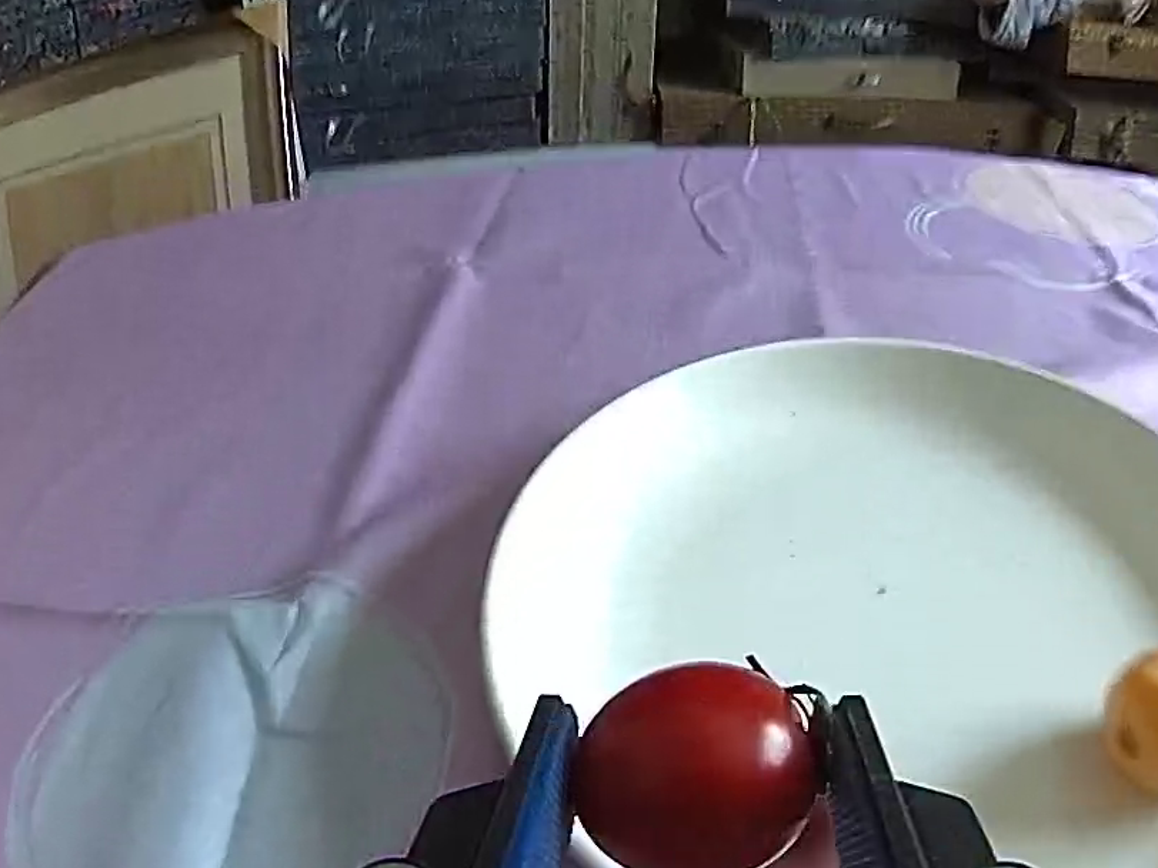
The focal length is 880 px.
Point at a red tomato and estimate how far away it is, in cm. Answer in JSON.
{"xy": [700, 773], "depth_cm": 10.5}
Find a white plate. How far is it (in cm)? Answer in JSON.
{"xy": [1057, 441], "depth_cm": 32.2}
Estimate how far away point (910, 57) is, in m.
1.214
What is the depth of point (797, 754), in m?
0.110
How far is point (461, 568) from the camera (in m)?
0.294
